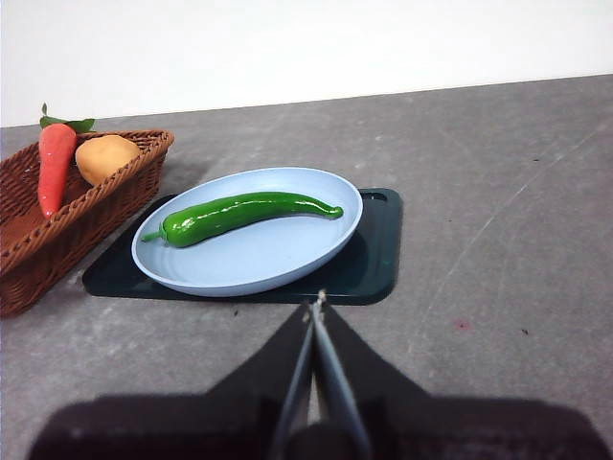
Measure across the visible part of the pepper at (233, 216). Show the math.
True span ≈ 15.9 cm
Edge pixels: (144, 233), (320, 200)
Apparent span = √((320 - 144)² + (233 - 200)²) = 179 px
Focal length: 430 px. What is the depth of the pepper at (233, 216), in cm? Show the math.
Distance = focal length × true span / apparent span = 430 × 15.9 / 179 = 38.2 cm
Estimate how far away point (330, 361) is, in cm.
9.6
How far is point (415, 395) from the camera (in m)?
0.078
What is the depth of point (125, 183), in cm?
42.9
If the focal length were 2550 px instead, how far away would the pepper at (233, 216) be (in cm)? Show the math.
Distance = focal length × true span / apparent span = 2550 × 15.9 / 179 = 226.5 cm
